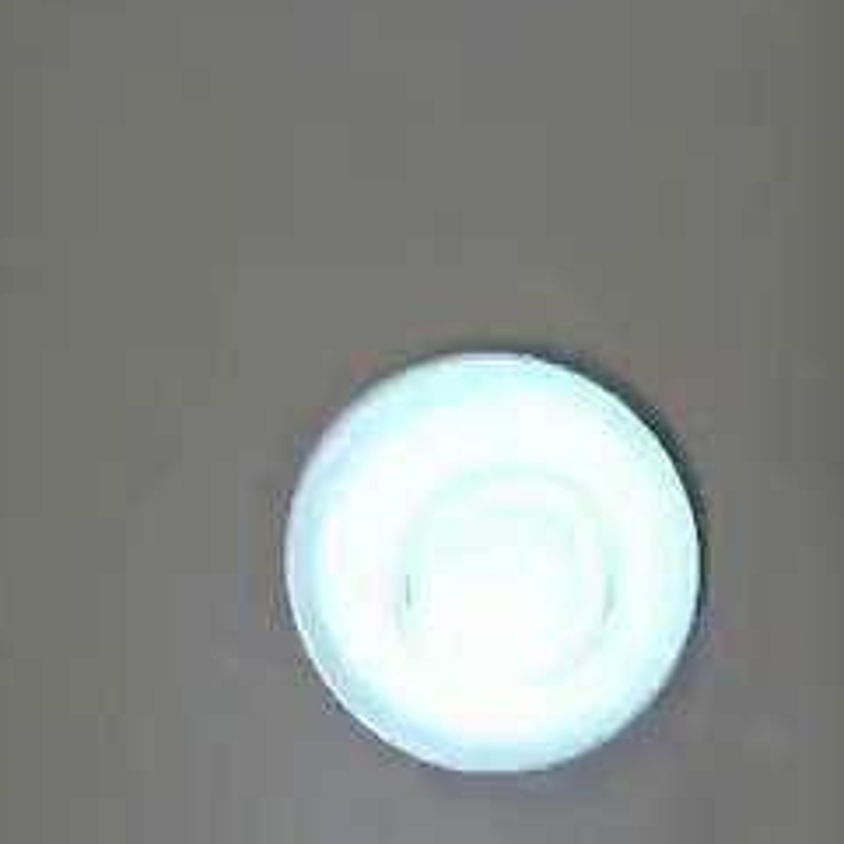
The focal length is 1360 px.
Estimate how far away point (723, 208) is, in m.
0.610
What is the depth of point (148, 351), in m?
0.635
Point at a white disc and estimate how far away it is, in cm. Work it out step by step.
Location: (492, 530)
Edge pixels: (493, 355), (493, 772)
Span in the image = 772 - 355 = 417 px
Physical span ≈ 18.8 cm
Distance from the camera = focal length * physical span / span in the image = 1360 * 18.8 / 417 = 61.3 cm
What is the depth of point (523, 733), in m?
0.619
